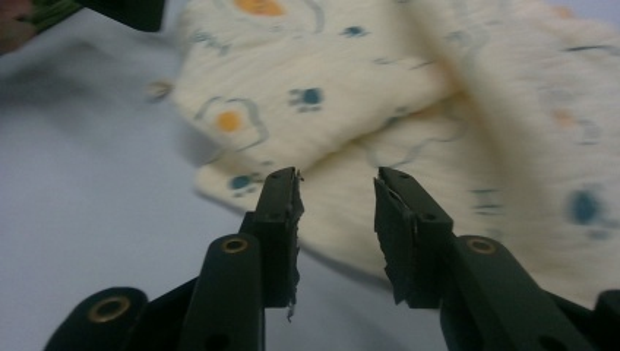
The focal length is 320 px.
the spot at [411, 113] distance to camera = 16.2cm
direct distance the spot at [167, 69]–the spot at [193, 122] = 10.0cm
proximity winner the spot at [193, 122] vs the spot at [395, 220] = the spot at [395, 220]
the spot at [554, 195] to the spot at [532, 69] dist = 7.8cm
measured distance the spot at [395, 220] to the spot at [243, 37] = 13.7cm
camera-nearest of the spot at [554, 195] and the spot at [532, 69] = the spot at [554, 195]
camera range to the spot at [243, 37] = 17.2cm
